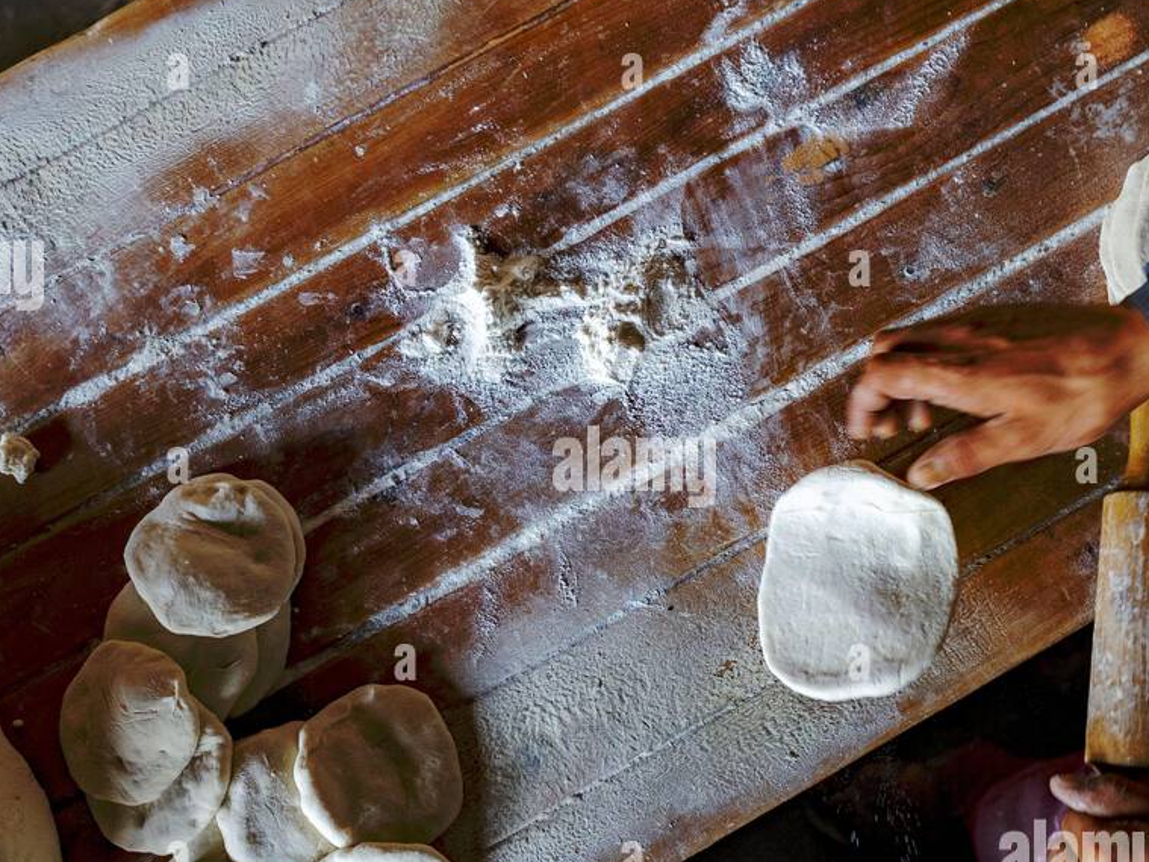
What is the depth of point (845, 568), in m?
0.854
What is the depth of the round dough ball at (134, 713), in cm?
81.2
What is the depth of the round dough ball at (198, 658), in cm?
84.6
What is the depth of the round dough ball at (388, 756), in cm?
85.2
